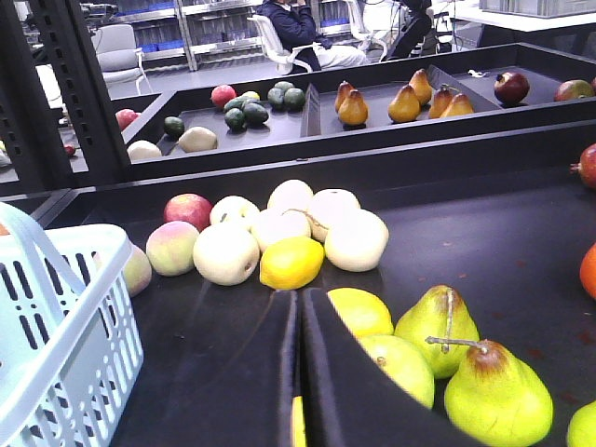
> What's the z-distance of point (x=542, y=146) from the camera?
79.1 centimeters.
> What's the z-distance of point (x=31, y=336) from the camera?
52.2 centimeters.
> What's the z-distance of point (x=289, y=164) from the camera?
80.5 centimeters.
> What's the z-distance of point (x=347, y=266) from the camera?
58.4 centimeters.
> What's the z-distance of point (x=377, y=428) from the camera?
6.2 centimeters.
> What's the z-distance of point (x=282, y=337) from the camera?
9.1 centimeters.
